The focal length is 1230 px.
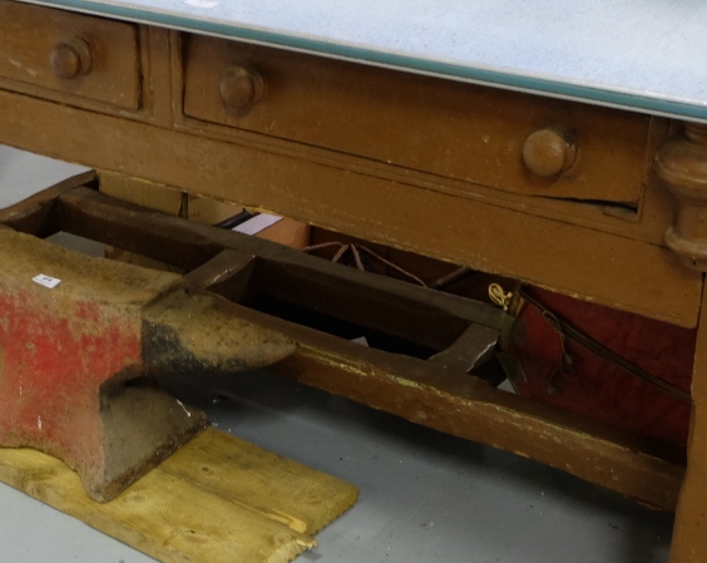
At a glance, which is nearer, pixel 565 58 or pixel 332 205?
pixel 565 58

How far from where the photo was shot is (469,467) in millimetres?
2158

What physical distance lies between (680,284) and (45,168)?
248cm

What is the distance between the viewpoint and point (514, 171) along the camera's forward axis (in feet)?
4.54

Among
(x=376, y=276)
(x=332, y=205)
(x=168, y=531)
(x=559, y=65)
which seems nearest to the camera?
(x=559, y=65)

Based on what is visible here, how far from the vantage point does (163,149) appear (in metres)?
1.67

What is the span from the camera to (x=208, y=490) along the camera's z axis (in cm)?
201

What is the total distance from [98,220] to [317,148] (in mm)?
1136

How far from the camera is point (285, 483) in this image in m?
2.06

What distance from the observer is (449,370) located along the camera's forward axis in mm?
1946

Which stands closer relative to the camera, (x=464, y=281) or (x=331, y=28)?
(x=331, y=28)

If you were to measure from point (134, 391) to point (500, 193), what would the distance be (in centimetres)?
91

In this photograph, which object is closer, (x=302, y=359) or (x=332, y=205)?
(x=332, y=205)

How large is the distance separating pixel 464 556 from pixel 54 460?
715 millimetres

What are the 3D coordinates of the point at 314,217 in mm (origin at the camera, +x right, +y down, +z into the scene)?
(-50, -81, 1553)

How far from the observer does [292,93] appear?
1505 mm

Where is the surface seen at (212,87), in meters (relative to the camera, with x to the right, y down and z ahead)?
(-0.18, -0.25, 1.58)

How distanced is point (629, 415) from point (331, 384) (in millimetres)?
515

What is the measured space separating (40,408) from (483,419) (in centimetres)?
76

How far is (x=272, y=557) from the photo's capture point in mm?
1858

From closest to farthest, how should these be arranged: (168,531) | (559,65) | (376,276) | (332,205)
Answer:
(559,65) → (332,205) → (168,531) → (376,276)

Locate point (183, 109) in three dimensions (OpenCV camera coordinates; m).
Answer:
(-0.22, -0.23, 1.62)

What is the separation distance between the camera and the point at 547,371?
2137 millimetres
